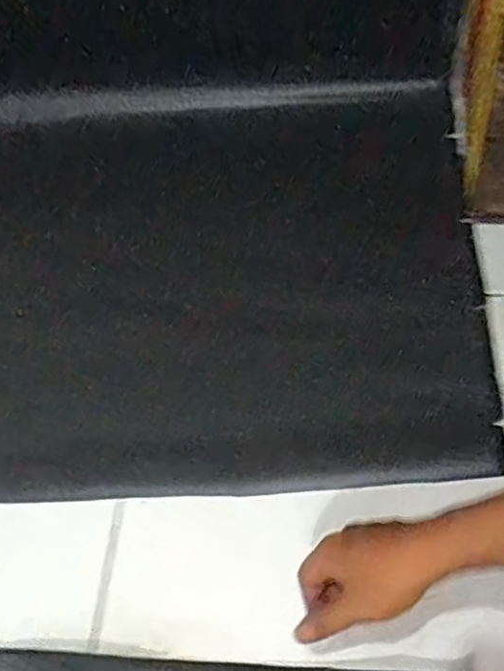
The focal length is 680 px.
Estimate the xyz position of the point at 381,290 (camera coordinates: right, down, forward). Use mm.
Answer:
(133, -42, 711)

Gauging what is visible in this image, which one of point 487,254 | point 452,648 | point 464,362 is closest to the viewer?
point 452,648

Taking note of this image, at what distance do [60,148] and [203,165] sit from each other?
0.521 feet

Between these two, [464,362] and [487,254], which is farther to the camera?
[487,254]

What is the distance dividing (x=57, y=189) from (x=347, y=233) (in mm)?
327

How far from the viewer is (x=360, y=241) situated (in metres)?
0.73

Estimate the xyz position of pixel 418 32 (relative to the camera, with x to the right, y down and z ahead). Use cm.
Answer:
(19.0, -33.1, 83.3)

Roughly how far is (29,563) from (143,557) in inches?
4.30

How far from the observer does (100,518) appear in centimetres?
62.7

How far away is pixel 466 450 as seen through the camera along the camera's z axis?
2.102 ft

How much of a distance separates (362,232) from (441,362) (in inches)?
6.45

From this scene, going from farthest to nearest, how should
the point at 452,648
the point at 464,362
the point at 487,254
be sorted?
the point at 487,254 → the point at 464,362 → the point at 452,648

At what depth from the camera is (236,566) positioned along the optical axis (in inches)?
22.94

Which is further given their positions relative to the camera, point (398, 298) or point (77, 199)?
point (77, 199)

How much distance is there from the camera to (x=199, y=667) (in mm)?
540

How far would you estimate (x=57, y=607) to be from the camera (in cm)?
58.6

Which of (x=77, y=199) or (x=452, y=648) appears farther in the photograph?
(x=77, y=199)

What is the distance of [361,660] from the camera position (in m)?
0.52

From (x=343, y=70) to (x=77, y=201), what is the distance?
36.8cm

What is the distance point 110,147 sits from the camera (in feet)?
2.71

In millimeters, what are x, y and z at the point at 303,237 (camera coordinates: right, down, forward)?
(53, -93, 715)

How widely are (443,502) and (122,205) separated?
48.3 centimetres

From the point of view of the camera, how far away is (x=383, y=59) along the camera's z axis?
882 millimetres
